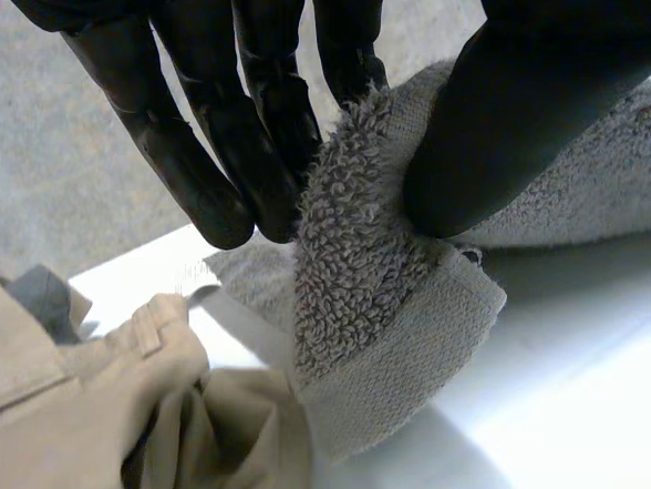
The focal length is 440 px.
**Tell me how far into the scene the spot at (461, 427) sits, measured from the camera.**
176 mm

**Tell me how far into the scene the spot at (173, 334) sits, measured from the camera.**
275 mm

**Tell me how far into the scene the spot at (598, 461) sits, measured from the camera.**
151 mm

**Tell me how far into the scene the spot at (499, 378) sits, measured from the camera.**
190 mm

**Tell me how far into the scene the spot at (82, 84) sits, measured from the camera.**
540 mm

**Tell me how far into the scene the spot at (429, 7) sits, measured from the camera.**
693 mm

